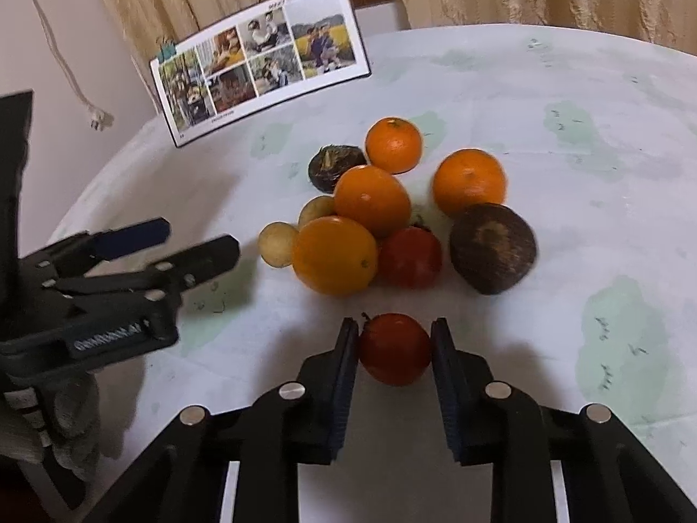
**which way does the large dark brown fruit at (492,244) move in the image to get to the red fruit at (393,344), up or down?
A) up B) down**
B) down

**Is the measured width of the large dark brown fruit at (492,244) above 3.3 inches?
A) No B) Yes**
A) No

